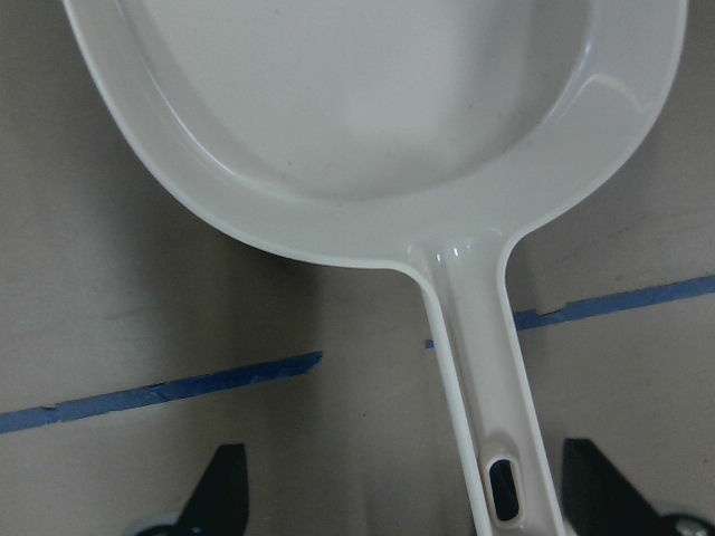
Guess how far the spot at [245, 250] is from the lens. 0.217m
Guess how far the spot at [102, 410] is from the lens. 0.226m
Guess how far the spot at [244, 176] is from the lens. 0.206m
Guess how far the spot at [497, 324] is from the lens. 0.164m
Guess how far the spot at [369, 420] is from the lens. 0.241m
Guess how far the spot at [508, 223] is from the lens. 0.160m
